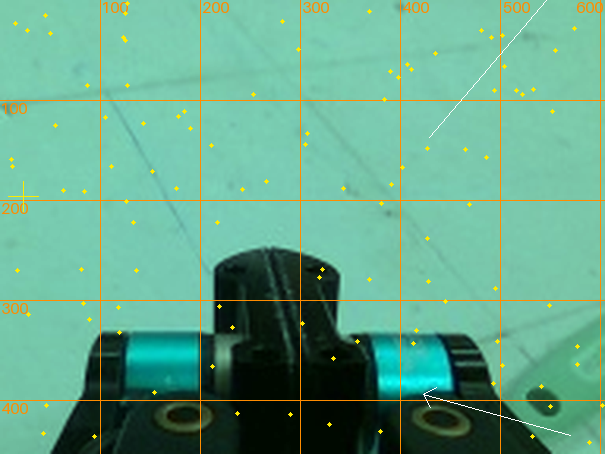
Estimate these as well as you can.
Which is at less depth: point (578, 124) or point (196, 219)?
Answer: Point (196, 219)
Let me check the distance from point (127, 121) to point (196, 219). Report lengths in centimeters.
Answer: Roughly 4.9 cm
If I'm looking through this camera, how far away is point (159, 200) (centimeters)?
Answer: Roughly 19.0 cm
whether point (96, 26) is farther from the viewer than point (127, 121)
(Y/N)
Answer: Y
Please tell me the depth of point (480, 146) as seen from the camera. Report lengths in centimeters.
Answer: Roughly 24.2 cm
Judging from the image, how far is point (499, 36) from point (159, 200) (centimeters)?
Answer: Roughly 18.6 cm
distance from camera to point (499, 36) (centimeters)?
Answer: Roughly 31.0 cm
